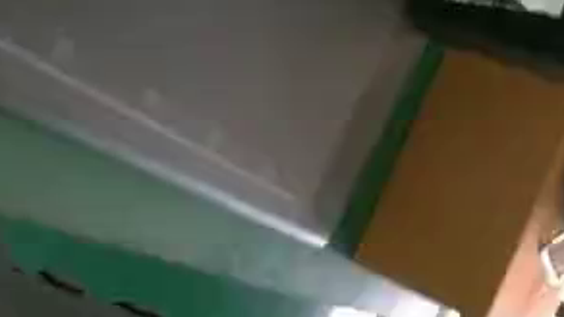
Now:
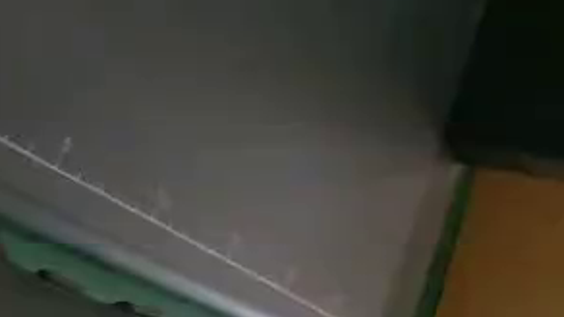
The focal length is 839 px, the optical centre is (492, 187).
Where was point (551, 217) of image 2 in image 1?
[517, 106]
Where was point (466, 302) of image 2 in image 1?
[419, 178]
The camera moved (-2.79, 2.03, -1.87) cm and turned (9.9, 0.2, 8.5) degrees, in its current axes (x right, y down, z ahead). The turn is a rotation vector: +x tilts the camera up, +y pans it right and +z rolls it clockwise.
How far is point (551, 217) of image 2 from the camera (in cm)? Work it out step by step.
Match in image 1: (517, 106)
Lens distortion: small
With the camera's turn undone = (517, 106) rotated by (-9.9, -0.2, -8.5) degrees = (513, 248)
Shift in x = 513 - 551 = -38 px
Pixels from centre = 513 - 492 = 21 px
Depth = (focal length × move right - pixels from centre × move ahead) / shift = (839 × (-2.79) - 21 × (-1.87)) / (-38) = (-2340.81 - (-39.27)) / (-38) = -2301.54 / (-38) = 60.6 cm
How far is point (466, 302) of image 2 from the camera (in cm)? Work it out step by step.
Match in image 1: (419, 178)
Lens distortion: small
With the camera's turn undone = (419, 178) rotated by (-9.9, -0.2, -8.5) degrees = (425, 335)
Shift in x = 425 - 466 = -41 px
Pixels from centre = 425 - 492 = -67 px
Depth = (focal length × move right - pixels from centre × move ahead) / shift = (839 × (-2.79) - (-67) × (-1.87)) / (-41) = (-2340.81 - 125.29) / (-41) = -2466.1 / (-41) = 60.1 cm
